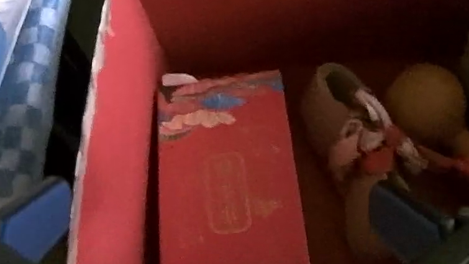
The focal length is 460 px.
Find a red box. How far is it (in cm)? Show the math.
Location: (232, 233)
Endpoints: (159, 187), (296, 180)
Size in the image = √((296 − 159)² + (187 − 180)²) = 137 px
Physical size ≈ 8.1 cm
Depth = focal length × physical size ÷ size in the image = 460 × 8.1 ÷ 137 = 27.2 cm
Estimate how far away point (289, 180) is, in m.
0.260
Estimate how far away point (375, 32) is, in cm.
31.4
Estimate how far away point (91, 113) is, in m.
0.204
